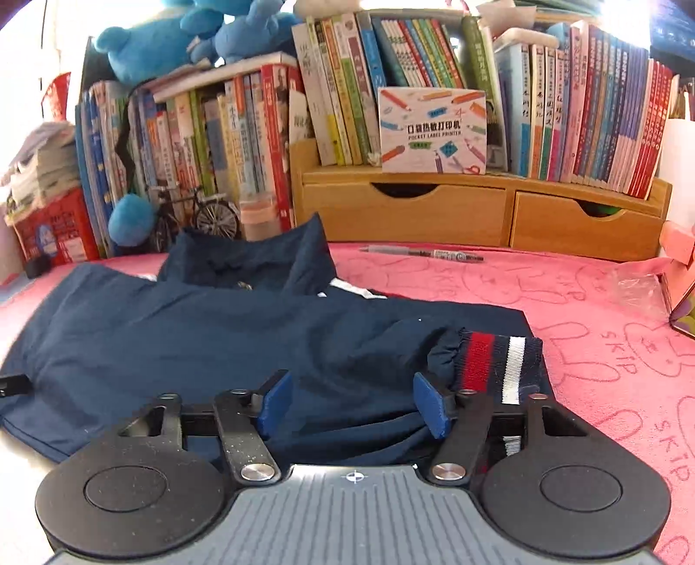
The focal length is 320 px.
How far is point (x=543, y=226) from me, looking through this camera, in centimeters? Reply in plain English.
It's about 32.3 centimeters away.
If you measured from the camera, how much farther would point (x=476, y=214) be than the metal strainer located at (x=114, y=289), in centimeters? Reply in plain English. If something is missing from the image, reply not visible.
not visible
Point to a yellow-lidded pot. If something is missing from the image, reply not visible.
not visible
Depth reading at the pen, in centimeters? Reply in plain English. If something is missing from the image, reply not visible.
34.6 centimeters.
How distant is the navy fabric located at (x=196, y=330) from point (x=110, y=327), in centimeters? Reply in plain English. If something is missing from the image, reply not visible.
It comes to 8.9 centimeters.
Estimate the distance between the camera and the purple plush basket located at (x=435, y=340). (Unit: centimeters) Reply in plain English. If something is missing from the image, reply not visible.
not visible
